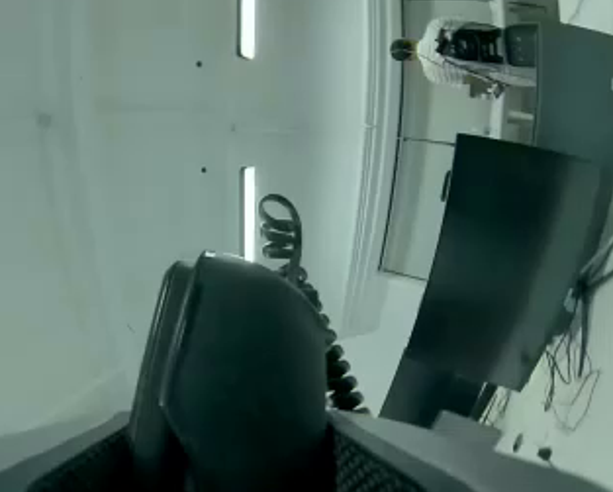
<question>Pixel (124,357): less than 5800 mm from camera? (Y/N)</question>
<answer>Y</answer>
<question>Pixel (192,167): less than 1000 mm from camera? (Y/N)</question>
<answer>N</answer>
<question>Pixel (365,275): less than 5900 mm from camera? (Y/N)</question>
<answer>Y</answer>
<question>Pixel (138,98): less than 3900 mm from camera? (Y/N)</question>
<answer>Y</answer>
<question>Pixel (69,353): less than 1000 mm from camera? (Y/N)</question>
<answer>N</answer>
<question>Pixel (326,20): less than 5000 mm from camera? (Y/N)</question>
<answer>Y</answer>
